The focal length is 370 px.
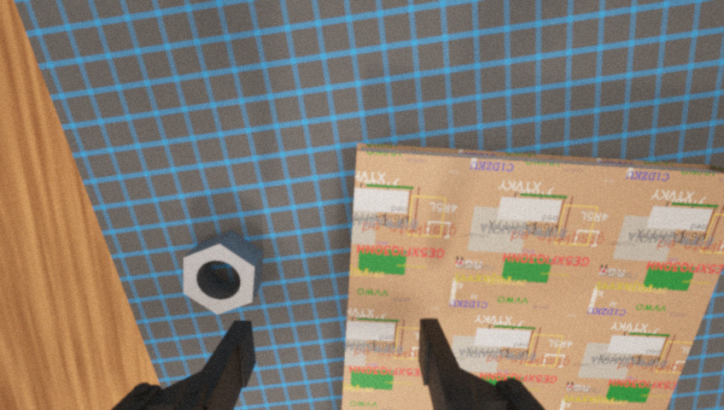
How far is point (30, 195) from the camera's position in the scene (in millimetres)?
178

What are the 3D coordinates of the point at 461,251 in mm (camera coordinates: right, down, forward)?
(43, 20, 162)

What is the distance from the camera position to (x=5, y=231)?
184 mm

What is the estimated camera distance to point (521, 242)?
0.528ft

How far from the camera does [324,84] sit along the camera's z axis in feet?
0.533

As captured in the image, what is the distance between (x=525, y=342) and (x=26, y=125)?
0.250 metres

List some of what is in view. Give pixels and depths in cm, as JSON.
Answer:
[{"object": "book", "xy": [529, 272], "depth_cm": 16.6}, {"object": "nut", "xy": [212, 284], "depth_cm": 18.3}]

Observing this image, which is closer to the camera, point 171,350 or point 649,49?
point 649,49

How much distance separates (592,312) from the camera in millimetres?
172

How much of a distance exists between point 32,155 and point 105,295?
7.6 cm

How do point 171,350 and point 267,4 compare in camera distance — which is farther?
point 171,350

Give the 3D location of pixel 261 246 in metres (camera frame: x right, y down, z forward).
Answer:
(-0.050, 0.021, 0.186)

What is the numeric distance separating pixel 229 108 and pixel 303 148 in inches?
1.44

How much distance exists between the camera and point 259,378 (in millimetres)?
211

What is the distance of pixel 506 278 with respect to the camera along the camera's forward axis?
0.546ft

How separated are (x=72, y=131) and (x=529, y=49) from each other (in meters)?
0.205

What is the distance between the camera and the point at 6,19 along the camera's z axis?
0.155 metres

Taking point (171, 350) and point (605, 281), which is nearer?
point (605, 281)
